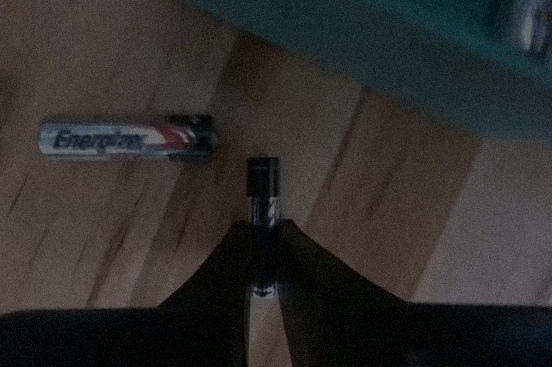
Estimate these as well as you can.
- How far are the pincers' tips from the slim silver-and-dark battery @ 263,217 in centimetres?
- The slim silver-and-dark battery @ 263,217 sits 1.9 centimetres from the gripper's fingertips.
